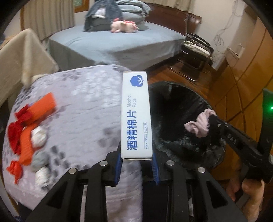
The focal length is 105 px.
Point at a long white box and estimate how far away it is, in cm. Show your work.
Position in the image: (135, 114)
Edge pixels: (121, 116), (150, 115)
Size in pixels = sqrt((150 - 121)^2 + (116 - 115)^2) = 29 px
Physical size ≈ 3.0 cm
Depth = focal length * physical size / size in pixels = 105 * 3.0 / 29 = 10.9 cm
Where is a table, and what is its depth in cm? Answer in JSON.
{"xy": [81, 105], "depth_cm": 29.5}
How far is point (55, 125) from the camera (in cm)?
24.8
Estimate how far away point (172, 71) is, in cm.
139.4
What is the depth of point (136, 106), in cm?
10.8
